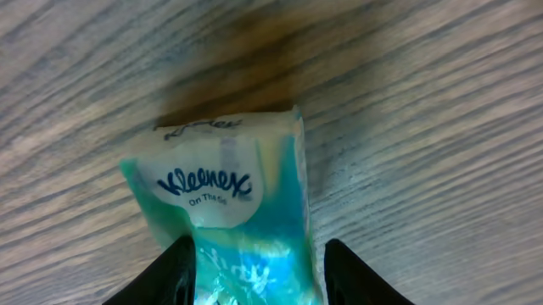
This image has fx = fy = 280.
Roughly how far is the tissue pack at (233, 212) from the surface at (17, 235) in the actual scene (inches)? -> Somewhere around 4.0 in.
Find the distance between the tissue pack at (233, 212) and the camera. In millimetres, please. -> Depth: 78 mm.
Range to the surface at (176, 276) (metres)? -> The camera is 0.073 m from the surface at (176, 276).
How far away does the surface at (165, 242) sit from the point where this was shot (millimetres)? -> 90 mm from the camera.
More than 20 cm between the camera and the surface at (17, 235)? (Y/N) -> N
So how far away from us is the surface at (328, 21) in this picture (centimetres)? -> It's roughly 8.3 cm from the lens.
